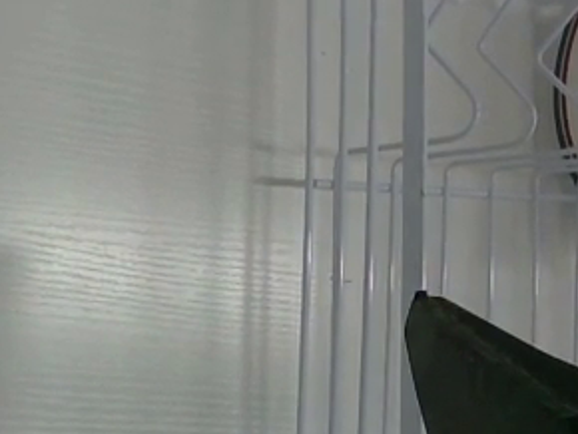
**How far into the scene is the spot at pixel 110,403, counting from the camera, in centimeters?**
31.3 cm

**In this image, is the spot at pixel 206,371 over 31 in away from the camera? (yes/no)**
no

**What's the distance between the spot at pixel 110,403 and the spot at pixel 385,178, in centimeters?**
16.9 cm

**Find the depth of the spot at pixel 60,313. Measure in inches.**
11.9 in

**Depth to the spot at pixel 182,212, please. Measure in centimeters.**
33.1 cm

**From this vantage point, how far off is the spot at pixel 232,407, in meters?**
0.341 m

